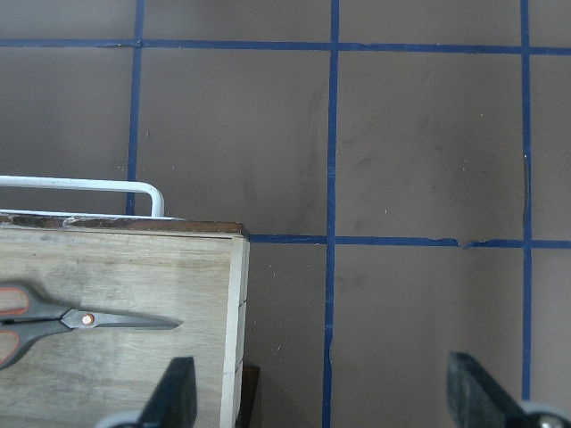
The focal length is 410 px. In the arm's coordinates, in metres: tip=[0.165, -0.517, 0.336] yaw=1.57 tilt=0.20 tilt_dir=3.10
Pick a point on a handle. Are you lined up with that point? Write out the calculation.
Handle: at (6, 180)
Going straight down, the gripper lands at: (298, 291)
Error right in the image ~ -0.251 m
Error up in the image ~ 0.112 m
Image right, in the arm's axes = (cos(yaw), sin(yaw)) = (cos(1.57), sin(1.57)) = (0.001, 1.000)
Image up, in the arm's axes = (-sin(yaw), cos(yaw)) = (-1.000, 0.001)
Move = error right * image right + error up * image up = -0.251 * (0.001, 1.000) + 0.112 * (-1.000, 0.001) = (-0.112, -0.251) m
New position = tip + move = (0.165, -0.517) + (-0.112, -0.251) = (0.053, -0.768) m
Length of the move = sqrt((-0.112)**2 + (-0.251)**2) = 0.275 m
Lined up (within 0.02 m)? 0.275 >= 0.02, so no
